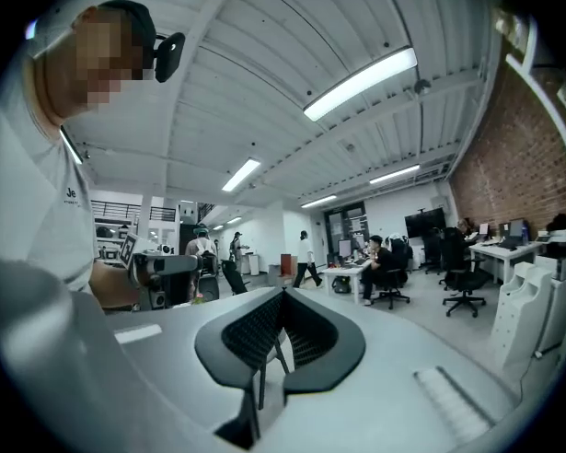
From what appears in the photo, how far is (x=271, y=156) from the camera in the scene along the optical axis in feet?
8.113

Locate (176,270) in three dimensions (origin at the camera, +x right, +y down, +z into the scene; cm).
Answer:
(-16.2, 6.8, 17.9)

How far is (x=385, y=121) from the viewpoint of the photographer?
1.556 m

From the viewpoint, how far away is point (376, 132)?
1809 millimetres

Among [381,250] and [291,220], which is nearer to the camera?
[381,250]

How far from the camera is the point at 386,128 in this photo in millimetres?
1689

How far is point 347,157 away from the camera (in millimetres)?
2619

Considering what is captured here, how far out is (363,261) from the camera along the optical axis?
2.397 metres

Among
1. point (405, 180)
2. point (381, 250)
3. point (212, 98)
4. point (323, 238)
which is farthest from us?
point (323, 238)

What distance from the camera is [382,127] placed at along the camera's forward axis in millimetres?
1683

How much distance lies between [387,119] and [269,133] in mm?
1905

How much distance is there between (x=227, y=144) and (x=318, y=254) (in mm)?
4761

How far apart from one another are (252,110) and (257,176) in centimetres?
179.7

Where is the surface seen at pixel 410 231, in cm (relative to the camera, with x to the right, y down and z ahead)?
(398.6, 21.3, 347.6)

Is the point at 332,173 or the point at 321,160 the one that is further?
the point at 332,173

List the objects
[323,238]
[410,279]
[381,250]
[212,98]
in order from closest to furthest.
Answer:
[212,98] < [381,250] < [410,279] < [323,238]

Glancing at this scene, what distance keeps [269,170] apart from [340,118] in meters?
1.784

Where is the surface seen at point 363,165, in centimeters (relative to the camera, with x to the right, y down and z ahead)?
(196.8, -146.9, 290.7)

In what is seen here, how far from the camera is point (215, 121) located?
1.519 m

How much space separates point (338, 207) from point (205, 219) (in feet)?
17.211

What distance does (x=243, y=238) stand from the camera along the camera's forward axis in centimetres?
585.8

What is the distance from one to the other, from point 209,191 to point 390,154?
4776mm
